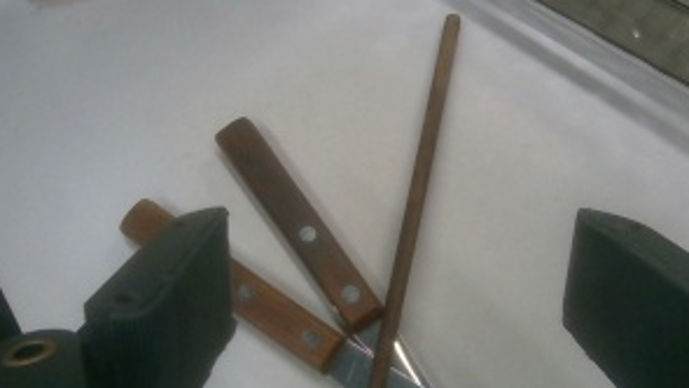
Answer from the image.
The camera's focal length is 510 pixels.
Relative to the camera, the handle seen at (x=267, y=181) sits at a depth of 19.1 centimeters.
To fit around the handle seen at (x=267, y=181), the fingers should spread 1.3 centimeters.
